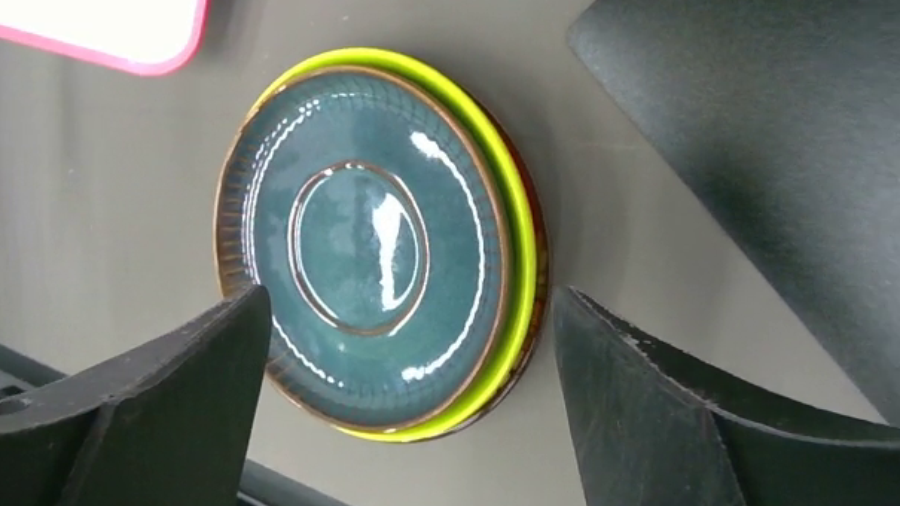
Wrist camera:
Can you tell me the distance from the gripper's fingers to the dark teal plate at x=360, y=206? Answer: 85 millimeters
